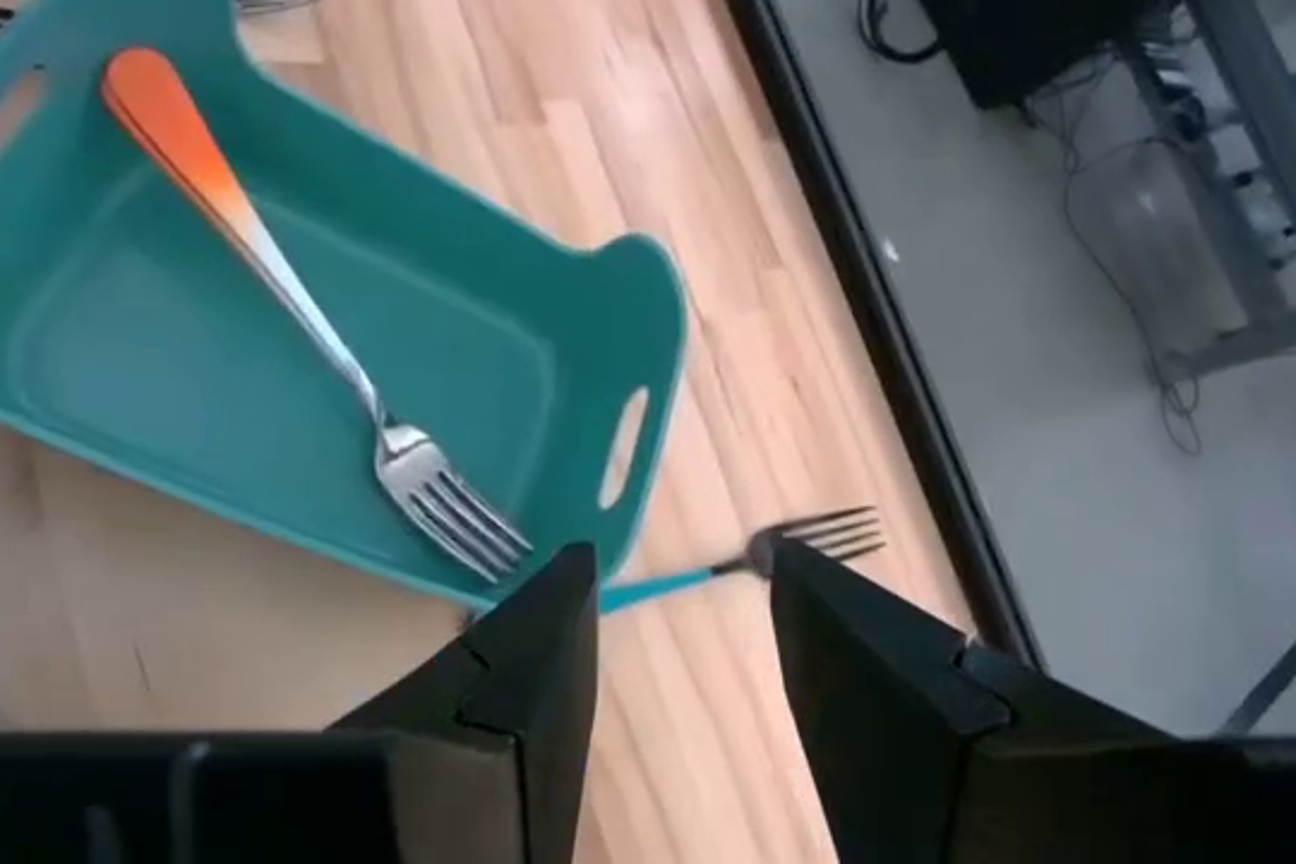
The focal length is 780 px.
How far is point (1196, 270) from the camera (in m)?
2.662
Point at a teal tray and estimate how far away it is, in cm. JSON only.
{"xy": [579, 313], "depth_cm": 30.9}
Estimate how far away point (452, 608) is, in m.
0.286
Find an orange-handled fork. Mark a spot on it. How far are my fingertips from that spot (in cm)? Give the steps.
Where the fingertips would meet: pixel (698, 570), depth ≈ 10.9 cm
Orange-handled fork: pixel (306, 325), depth ≈ 26.3 cm
Forward = object depth - fingertip depth = 26.3 - 10.9 = 15.4 cm
Right of the fingertips ≈ -11.8 cm
Down from the fingertips ≈ -5.7 cm
Total distance = √(forward² + right² + down²) = √(15.4² + (-11.8)² + (-5.7)²) = 20.2 cm
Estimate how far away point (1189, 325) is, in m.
2.560
